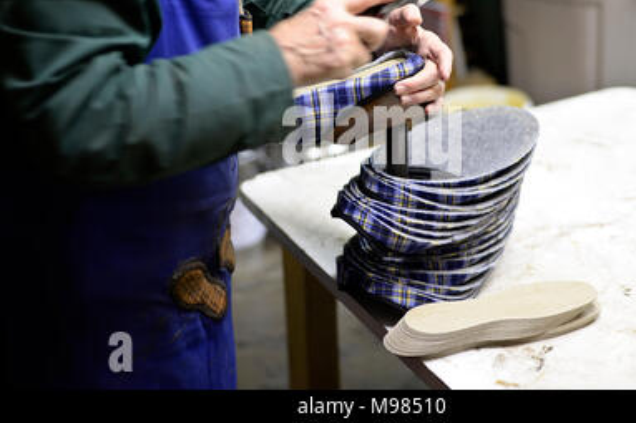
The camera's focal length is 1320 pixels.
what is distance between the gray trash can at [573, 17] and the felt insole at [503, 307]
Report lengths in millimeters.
2147
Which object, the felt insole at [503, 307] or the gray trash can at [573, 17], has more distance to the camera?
gray trash can
